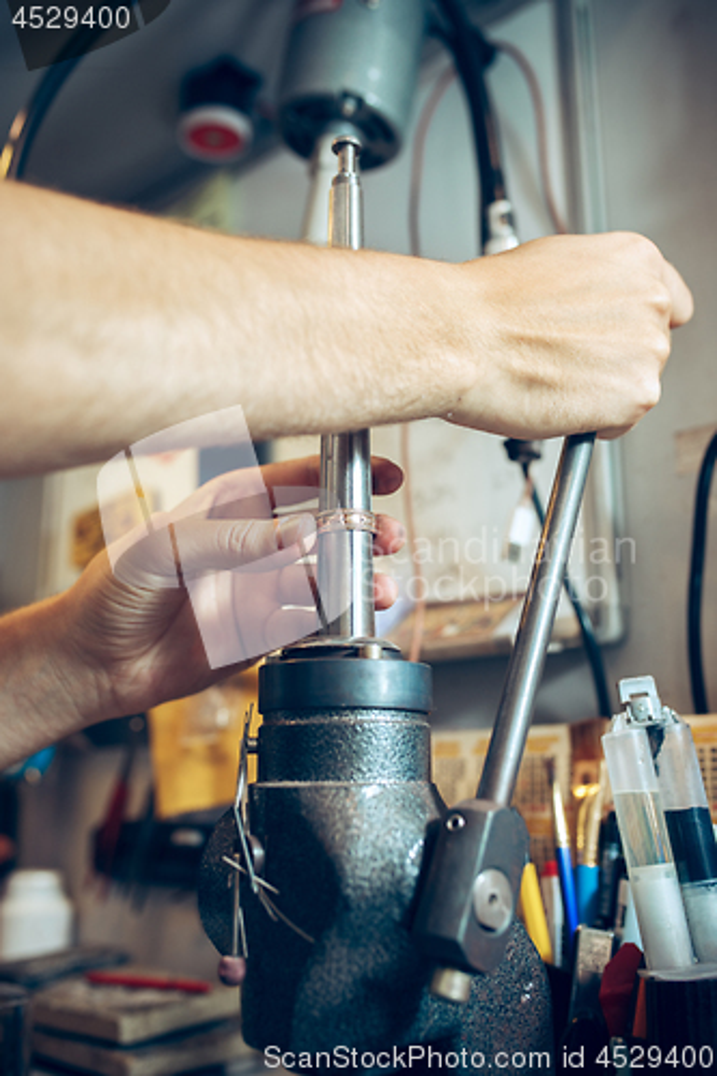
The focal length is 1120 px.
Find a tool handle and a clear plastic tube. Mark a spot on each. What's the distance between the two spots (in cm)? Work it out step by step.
Tool handle: pixel (535, 623), depth: about 45.7 cm
Clear plastic tube: pixel (647, 846), depth: about 48.7 cm
Offset in the image plane: about 11.3 cm
Depth offset = 48.7 - 45.7 = 3.0 cm
Distance = sqrt(offset in the image plane^2 + depth offset^2) = sqrt(11.3^2 + 3.0^2) = 11.7 cm
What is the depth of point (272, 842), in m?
0.42
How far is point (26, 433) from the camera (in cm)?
40.2
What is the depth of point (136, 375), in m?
0.40
